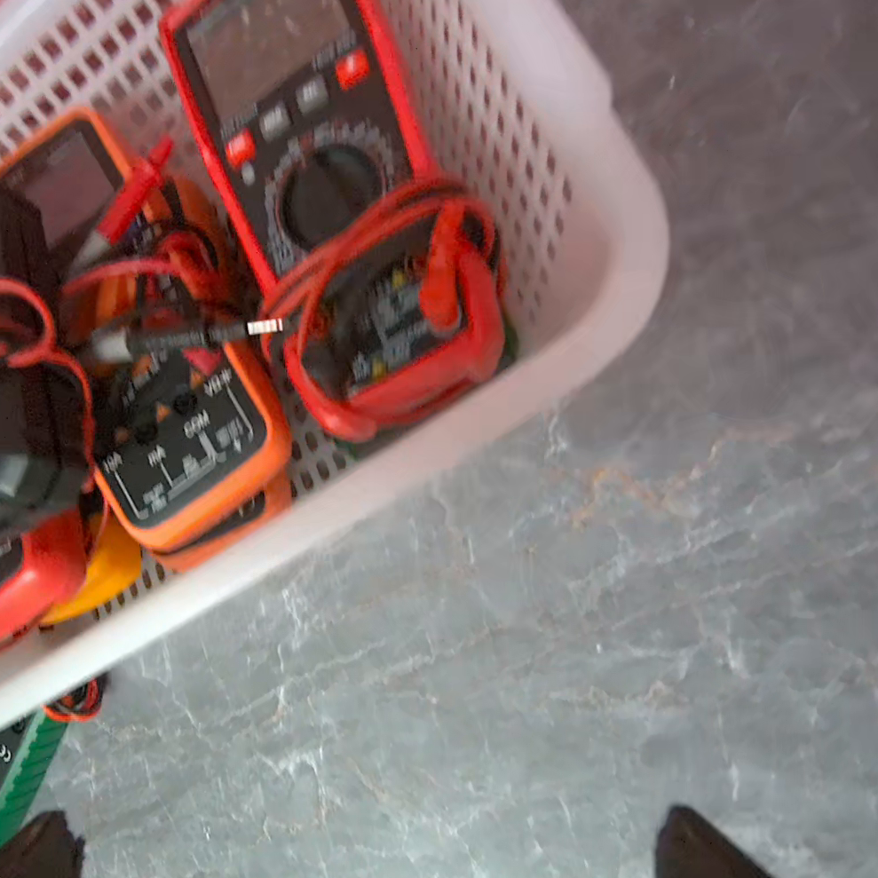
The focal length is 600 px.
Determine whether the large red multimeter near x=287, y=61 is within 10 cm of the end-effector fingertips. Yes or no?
No.
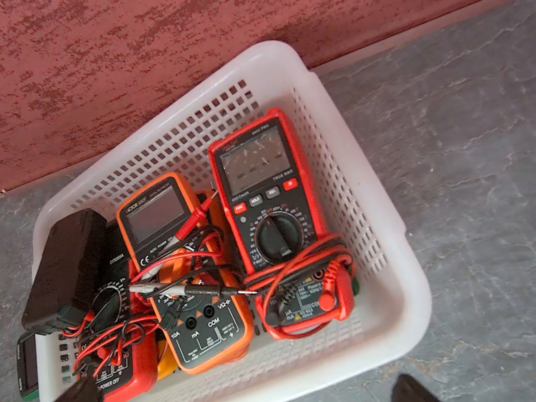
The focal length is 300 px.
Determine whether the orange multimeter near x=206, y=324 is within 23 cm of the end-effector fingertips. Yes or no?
Yes.
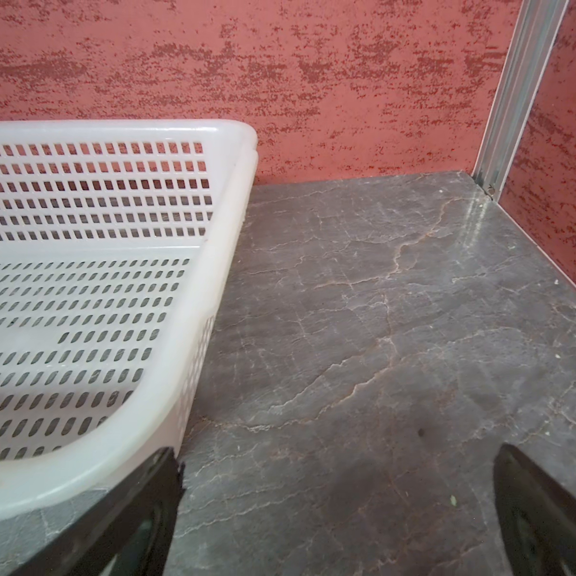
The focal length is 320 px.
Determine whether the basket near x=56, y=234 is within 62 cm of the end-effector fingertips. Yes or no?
Yes.
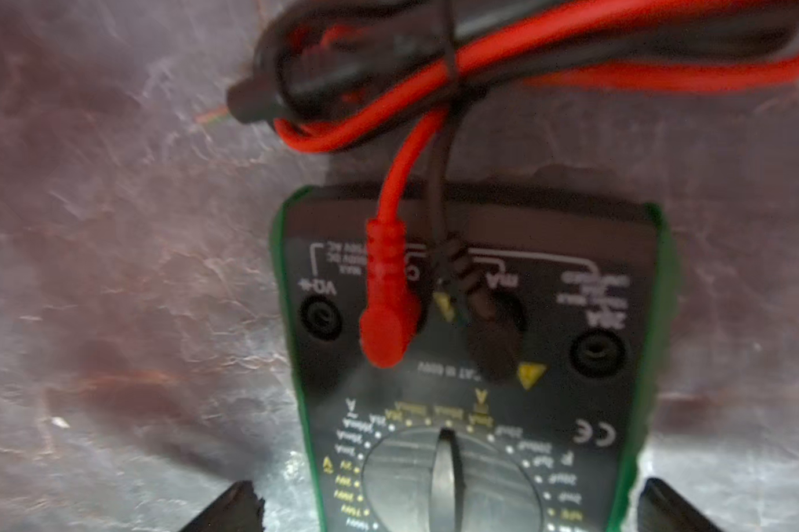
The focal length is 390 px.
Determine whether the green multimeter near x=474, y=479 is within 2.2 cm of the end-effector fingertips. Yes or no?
Yes.
